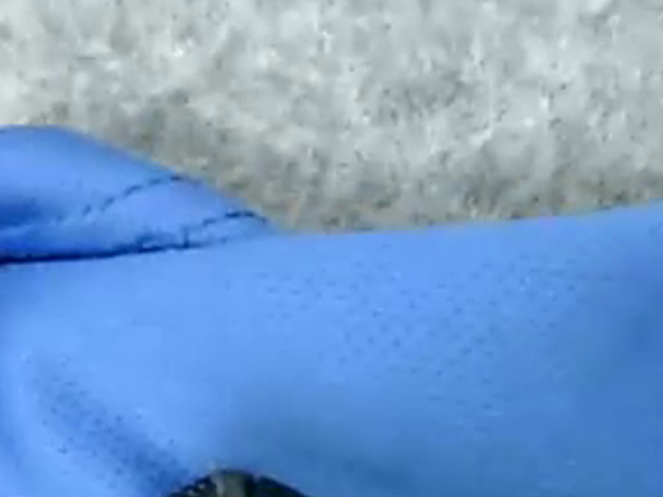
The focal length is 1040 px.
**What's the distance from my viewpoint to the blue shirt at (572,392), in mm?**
124 millimeters

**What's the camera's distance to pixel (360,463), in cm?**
12.5 centimeters

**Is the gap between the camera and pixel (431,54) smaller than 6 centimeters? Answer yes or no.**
No

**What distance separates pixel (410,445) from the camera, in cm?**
12.4 centimeters

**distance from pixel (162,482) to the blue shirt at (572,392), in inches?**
2.0 inches

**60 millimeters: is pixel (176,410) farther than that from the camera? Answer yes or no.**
Yes

